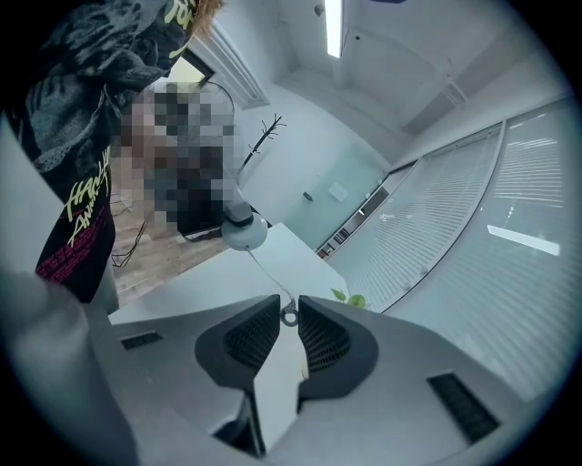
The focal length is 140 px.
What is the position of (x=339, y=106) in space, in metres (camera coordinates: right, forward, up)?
(0.905, 1.977, 2.334)

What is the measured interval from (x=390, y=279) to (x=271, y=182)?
7.682ft

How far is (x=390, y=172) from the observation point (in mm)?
1941

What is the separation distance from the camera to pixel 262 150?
2.380 meters

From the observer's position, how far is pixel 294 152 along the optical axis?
7.452 feet

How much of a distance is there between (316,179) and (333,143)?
73.7 cm

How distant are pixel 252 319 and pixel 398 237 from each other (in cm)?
99.2

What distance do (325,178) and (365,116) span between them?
59.16 inches

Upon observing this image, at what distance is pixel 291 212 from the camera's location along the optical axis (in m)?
2.444

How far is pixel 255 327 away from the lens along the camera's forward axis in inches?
2.96

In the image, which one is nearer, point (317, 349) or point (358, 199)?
point (317, 349)

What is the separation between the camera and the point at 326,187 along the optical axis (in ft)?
7.376

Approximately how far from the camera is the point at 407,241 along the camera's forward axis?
652 millimetres

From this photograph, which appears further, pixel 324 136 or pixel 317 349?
pixel 324 136

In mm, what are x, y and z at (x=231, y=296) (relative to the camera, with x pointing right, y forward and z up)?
(-135, 274, -149)

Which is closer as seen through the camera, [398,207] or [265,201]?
[398,207]

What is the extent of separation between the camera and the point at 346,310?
0.249ft

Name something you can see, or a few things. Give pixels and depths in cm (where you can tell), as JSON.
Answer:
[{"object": "tape", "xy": [265, 275], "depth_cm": 40.9}, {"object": "case", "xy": [243, 234]}]
